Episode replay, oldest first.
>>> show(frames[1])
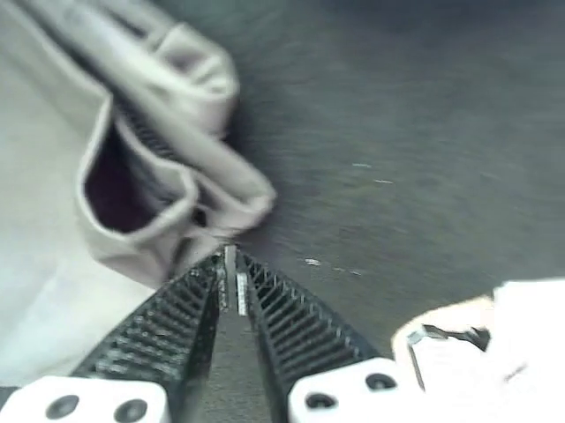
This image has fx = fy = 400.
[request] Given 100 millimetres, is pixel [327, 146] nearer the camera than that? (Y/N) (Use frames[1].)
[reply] N
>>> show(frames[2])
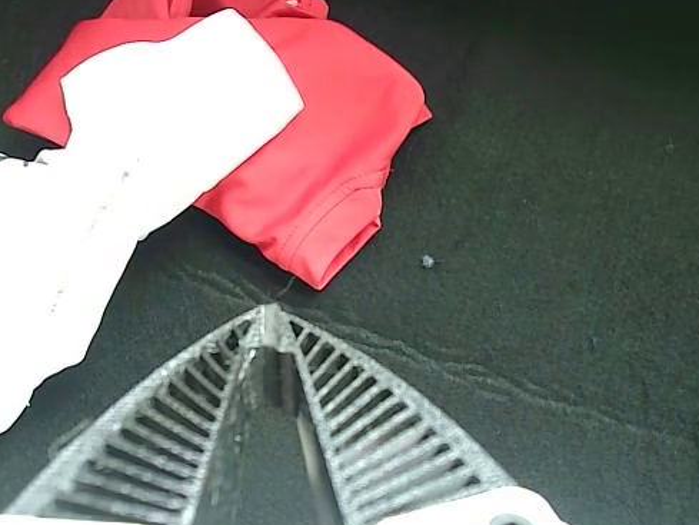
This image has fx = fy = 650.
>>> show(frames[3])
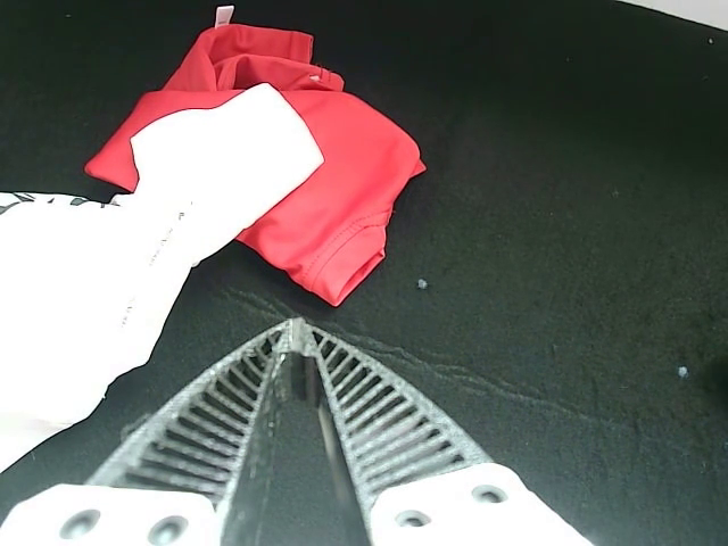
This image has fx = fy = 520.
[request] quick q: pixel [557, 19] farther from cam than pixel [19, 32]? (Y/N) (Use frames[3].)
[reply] N
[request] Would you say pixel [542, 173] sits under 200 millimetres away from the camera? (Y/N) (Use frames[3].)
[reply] N
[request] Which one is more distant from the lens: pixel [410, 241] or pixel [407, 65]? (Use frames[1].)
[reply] Pixel [410, 241] sits farther back.
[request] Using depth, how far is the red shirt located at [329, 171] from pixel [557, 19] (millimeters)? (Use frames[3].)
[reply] My estimate is 211 millimetres.
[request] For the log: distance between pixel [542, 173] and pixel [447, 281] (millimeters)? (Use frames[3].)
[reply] roughly 100 millimetres
